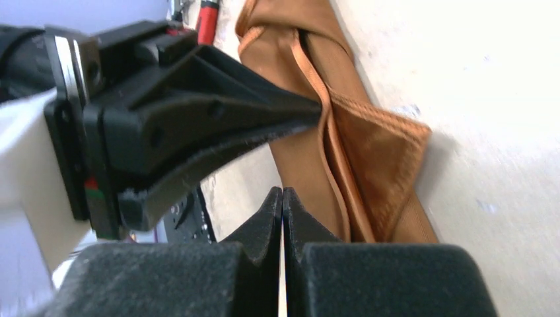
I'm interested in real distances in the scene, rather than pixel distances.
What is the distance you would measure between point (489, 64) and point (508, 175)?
4.6 cm

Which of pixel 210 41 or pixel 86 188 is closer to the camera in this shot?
pixel 86 188

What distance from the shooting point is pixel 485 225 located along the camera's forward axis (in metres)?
0.116

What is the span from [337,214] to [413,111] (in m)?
0.067

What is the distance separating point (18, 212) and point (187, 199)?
0.929 feet

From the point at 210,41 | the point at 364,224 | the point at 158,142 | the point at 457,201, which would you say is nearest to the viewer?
the point at 158,142

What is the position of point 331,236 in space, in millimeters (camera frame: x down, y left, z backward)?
(21, -13, -83)

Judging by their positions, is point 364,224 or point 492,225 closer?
point 492,225

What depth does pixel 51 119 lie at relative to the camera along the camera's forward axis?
8.7 cm

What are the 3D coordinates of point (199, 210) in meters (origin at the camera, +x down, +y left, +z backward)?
(0.057, 0.104, -0.349)

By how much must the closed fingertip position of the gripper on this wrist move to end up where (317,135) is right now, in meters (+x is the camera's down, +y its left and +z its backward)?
(-0.032, -0.021, -0.024)

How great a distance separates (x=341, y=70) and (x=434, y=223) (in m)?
0.095

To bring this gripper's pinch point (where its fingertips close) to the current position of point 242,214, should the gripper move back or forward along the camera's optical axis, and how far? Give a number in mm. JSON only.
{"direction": "forward", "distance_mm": 123}

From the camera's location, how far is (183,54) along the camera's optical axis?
14.4cm

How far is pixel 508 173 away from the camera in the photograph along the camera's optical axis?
0.110m

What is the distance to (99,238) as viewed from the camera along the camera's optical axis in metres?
0.114

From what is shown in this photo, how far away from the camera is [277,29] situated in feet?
0.643

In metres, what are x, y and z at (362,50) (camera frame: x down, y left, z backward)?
(-0.066, -0.045, -0.166)

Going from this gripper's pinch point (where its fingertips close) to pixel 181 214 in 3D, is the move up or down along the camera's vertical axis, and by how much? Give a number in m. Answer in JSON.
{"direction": "down", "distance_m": 0.051}

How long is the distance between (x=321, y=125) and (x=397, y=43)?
0.190 feet

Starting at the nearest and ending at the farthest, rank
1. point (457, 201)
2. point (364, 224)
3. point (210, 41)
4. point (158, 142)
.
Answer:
point (158, 142) < point (457, 201) < point (364, 224) < point (210, 41)

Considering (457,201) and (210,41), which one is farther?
(210,41)

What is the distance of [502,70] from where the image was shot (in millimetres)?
113

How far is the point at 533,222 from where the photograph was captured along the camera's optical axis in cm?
10.4

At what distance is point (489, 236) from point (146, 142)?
0.135m

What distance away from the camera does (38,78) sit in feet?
0.359

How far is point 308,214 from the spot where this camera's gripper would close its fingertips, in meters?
0.047
